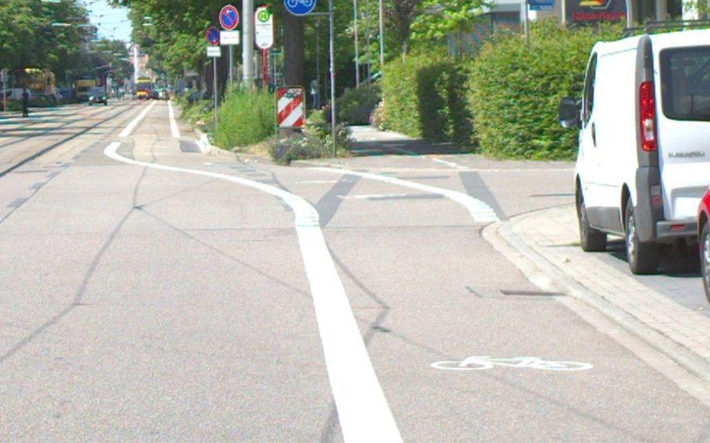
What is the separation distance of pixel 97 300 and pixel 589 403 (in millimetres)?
7074

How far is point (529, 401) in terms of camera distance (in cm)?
1428

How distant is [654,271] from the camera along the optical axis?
2361 cm

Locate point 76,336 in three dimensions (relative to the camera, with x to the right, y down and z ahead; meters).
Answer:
(-1.76, 0.72, 17.97)

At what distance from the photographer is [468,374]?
51.8 feet

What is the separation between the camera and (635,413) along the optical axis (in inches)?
545

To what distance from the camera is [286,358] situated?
1646cm

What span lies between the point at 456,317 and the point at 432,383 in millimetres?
4586

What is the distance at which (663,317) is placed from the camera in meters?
19.5

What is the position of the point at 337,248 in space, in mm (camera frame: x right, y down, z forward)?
(-169, 251, 27143)

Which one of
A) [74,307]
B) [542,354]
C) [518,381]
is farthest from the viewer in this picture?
[74,307]

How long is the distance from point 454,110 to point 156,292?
43181 millimetres

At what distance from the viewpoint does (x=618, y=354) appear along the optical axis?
667 inches

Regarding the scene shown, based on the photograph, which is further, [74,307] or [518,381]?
[74,307]

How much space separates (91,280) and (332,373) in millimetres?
7260

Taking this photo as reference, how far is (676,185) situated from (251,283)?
3.41 m

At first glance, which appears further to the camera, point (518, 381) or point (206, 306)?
point (206, 306)

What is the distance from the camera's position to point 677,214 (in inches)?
884

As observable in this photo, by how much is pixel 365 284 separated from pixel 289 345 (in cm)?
535

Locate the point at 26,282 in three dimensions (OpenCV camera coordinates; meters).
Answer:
(-2.59, 0.48, 22.43)

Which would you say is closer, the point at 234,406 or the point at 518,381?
the point at 234,406

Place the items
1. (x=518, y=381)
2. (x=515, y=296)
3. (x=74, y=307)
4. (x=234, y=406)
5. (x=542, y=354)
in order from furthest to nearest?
(x=515, y=296)
(x=74, y=307)
(x=542, y=354)
(x=518, y=381)
(x=234, y=406)

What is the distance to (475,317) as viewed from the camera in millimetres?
19841
